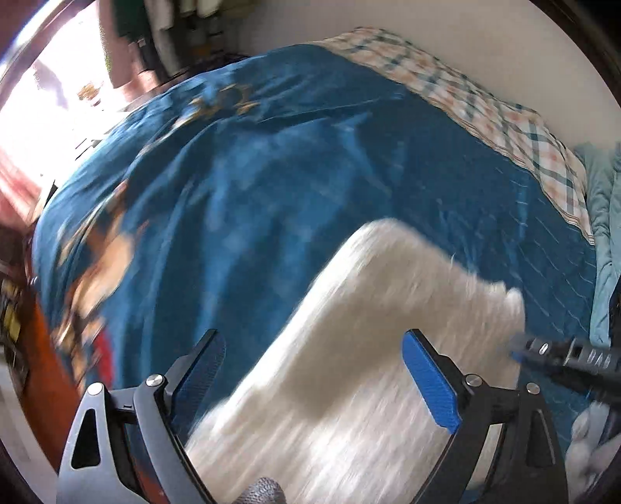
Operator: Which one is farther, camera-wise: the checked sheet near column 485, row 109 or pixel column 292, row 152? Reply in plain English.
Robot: Of the checked sheet near column 485, row 109 and pixel column 292, row 152, the camera is farther from the checked sheet near column 485, row 109.
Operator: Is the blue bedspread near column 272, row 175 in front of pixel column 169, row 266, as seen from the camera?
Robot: Nope
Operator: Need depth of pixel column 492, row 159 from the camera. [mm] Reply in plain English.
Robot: From the viewpoint of this photo, pixel column 492, row 159 is 424 millimeters away.
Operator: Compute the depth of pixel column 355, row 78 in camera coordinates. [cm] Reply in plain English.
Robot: Relative to the camera, pixel column 355, row 78 sits at a depth of 46.0 centimeters.
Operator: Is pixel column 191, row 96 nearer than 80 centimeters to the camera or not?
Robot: Yep
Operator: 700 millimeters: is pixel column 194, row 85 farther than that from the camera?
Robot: Nope
